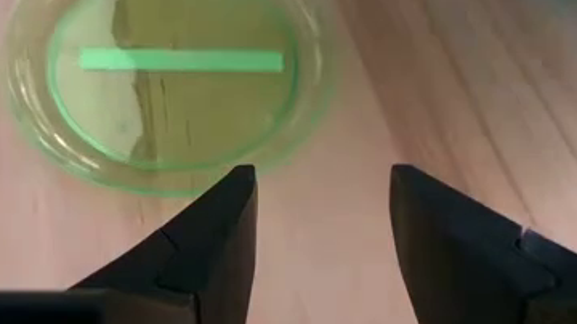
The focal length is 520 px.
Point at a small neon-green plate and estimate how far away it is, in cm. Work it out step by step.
Pixel: (169, 42)
Edge pixels: (4, 62), (329, 62)
Apparent size = 329 − 4 = 325 px
Actual size ≈ 15.5 cm
Distance from the camera = focal length × actual size ÷ apparent size = 520 × 15.5 ÷ 325 = 24.8 cm
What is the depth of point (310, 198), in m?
0.227
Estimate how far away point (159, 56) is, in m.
0.253
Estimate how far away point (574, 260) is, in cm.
6.7
